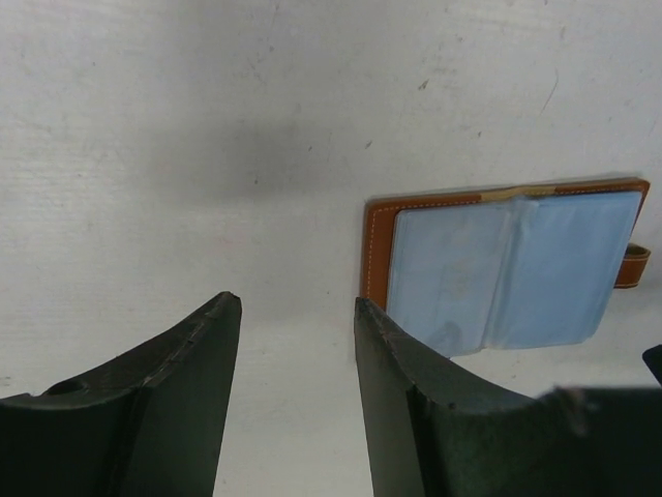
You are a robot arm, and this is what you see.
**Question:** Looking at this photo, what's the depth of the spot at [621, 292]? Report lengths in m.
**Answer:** 0.292 m

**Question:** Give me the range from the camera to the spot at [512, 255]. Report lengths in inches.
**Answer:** 9.4 in

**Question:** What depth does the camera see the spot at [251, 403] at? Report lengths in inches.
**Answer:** 10.1 in

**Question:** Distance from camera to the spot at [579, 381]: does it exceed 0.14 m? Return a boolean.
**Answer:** True

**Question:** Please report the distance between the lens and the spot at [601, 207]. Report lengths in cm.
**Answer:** 23.3 cm

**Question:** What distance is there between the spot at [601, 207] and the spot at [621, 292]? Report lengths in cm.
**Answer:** 9.0 cm

